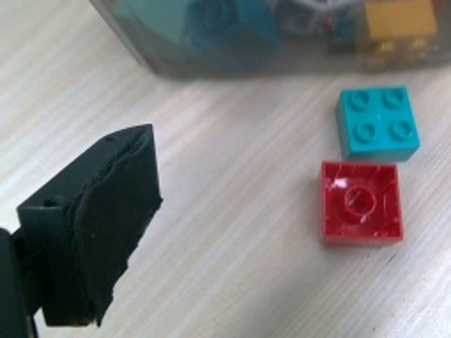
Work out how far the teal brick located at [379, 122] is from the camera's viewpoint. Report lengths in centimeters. 17.5cm
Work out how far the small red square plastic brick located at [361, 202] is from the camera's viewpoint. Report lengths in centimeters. 16.1cm
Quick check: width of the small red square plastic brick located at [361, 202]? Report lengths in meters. 0.032m
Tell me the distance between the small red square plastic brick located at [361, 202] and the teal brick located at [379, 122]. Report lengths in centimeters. 3.8cm
